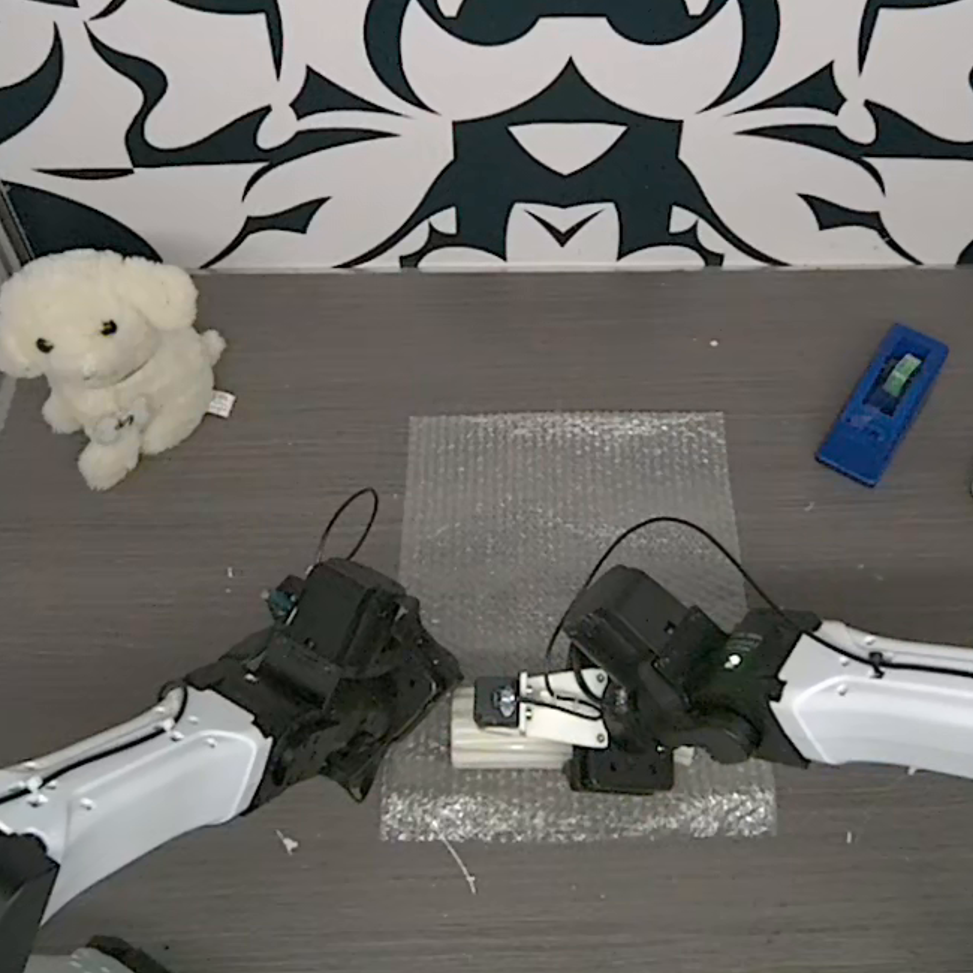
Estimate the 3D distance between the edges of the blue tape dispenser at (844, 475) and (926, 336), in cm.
15.8
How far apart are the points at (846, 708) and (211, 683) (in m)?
0.351
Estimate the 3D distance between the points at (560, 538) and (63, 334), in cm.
45.8
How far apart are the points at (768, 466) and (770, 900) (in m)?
0.388
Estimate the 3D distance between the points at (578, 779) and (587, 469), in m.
0.343
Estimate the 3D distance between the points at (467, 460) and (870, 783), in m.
0.444
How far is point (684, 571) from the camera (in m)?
0.997
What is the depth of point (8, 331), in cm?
93.9
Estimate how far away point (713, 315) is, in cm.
127.3
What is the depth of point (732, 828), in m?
0.860
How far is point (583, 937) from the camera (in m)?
0.817
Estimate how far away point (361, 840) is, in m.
0.860
